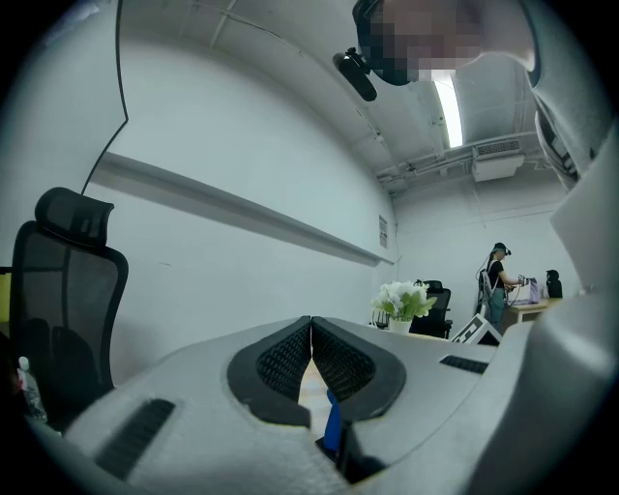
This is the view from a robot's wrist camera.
- Depth to point (377,216), please. Report lengths in mm. Tell me briefly.
- Point (377,216) lies at roughly 2065 mm from the camera.
- Q: distance between point (174,213) and point (236,293) (mm)? Use a full sentence.
- Measured in 3D, the distance from point (174,213) to point (236,293) is 630 mm.
- Is point (312,154) nearer to the camera than point (236,293), or the other way round? Use a full sentence.
- Of point (236,293) and point (312,154), the camera is closer to point (236,293).
- If I'm looking through this camera, how far away is point (174,213) (mm)? Tell me briefly.
- Point (174,213) lies at roughly 667 mm from the camera.
- How far does the camera sit from point (244,251) (mm)? Tell me briefly.
- Measured from the camera, point (244,251) is 940 mm away.
- How far off is point (278,208) from whoever took this picture (mm)? Tell me briefly.
- The camera is separated from point (278,208) by 978 mm.
- Find the real distance, not the image one, between point (244,251) and point (377,216). Report lengths in mm. Use a full sentence.
- The actual distance between point (244,251) and point (377,216) is close to 1924 mm.
- Let me know the depth of point (238,283). Report lengths in mm. Tell me briefly.
- The image puts point (238,283) at a depth of 887 mm.
